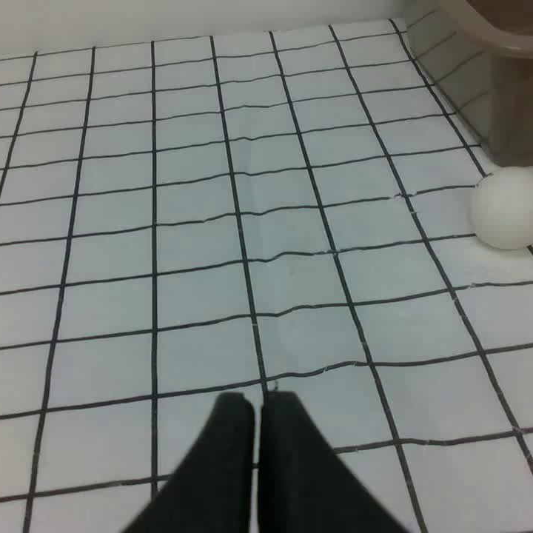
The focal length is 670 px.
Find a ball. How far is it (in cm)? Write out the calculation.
Location: (510, 198)
Edges: (512, 167), (512, 249)
Size in the image = 249 - 167 = 82 px
Real size ≈ 3.9 cm
Depth = focal length × real size / size in the image = 670 × 3.9 / 82 = 31.9 cm
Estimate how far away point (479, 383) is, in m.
0.28
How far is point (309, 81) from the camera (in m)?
0.47
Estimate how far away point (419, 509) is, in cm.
24.0
